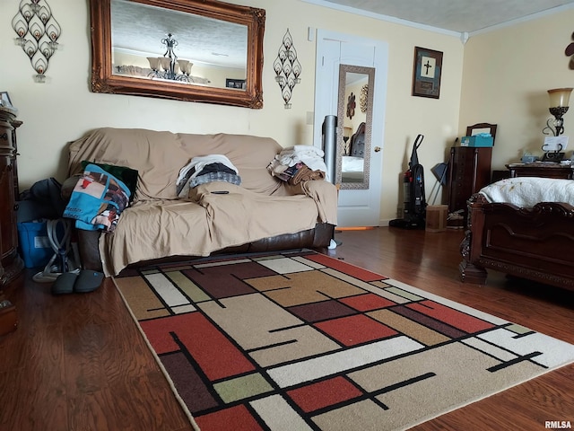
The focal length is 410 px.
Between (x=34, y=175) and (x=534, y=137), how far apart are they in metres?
4.98

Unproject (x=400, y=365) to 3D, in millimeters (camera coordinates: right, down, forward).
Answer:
(407, 540, 1466)

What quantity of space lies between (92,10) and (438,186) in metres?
4.37

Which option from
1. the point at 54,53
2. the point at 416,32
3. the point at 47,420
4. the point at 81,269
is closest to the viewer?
the point at 47,420

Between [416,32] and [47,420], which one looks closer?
[47,420]

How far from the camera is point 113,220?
94.7 inches

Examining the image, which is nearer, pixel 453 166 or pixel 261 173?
pixel 261 173

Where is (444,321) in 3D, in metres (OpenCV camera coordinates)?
(0.73, 0.49, 1.90)

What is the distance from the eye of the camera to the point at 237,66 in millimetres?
3951

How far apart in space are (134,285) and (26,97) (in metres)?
1.99

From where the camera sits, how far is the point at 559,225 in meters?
2.14

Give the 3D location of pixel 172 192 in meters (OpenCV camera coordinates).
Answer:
(-0.92, -0.18, 3.29)

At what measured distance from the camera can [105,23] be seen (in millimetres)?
3367

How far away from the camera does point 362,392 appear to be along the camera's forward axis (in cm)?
129

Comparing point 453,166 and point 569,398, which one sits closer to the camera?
point 569,398

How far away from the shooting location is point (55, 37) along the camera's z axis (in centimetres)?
326

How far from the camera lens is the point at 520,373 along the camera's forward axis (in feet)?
4.68

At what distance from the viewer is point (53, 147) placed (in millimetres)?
3352

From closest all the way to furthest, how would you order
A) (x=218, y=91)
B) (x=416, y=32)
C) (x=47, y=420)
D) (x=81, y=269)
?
(x=47, y=420) → (x=81, y=269) → (x=218, y=91) → (x=416, y=32)

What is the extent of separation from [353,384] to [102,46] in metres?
3.31

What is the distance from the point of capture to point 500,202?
247 cm

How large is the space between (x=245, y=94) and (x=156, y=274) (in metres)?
2.15

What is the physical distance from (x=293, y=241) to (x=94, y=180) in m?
1.48
